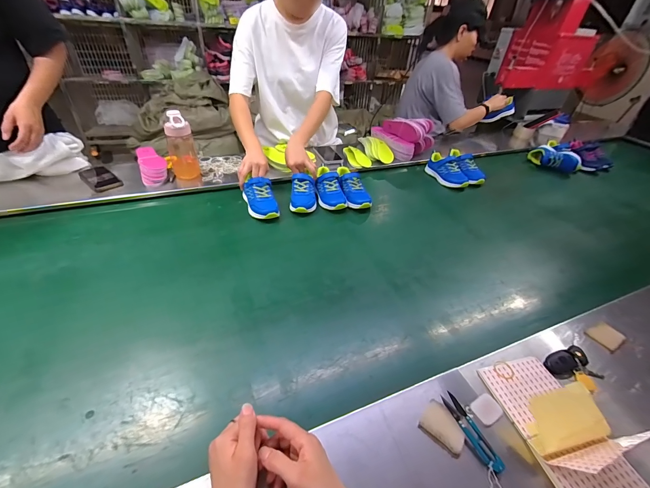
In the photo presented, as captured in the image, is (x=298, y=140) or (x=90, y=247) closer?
(x=90, y=247)

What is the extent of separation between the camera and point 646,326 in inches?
25.44

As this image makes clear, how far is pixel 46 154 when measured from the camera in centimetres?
85.6

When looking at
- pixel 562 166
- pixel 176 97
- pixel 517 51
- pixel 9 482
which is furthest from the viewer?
pixel 176 97

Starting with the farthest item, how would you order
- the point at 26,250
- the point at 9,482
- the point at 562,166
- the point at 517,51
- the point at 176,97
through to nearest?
1. the point at 176,97
2. the point at 517,51
3. the point at 562,166
4. the point at 26,250
5. the point at 9,482

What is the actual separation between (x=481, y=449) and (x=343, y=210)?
68.1 centimetres

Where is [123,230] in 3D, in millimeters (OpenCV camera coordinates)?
(-527, -36, 777)

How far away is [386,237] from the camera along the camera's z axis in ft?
2.811

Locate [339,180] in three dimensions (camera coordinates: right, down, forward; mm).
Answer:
(47, -205, 956)

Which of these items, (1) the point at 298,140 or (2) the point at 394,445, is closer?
(2) the point at 394,445

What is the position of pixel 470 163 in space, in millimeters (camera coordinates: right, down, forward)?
(551, -307, 1139)

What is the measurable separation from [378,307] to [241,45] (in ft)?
3.192

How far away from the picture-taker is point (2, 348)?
506mm

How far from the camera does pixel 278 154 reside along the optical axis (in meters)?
1.102

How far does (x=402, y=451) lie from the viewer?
420 millimetres

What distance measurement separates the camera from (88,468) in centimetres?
39.2

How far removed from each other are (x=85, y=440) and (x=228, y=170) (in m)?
0.808

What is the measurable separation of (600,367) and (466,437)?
0.383m

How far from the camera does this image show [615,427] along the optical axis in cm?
61.7

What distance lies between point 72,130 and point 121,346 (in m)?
2.392

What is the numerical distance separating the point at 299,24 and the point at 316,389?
1.114 m

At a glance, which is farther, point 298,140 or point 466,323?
point 298,140

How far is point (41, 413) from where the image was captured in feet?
1.456
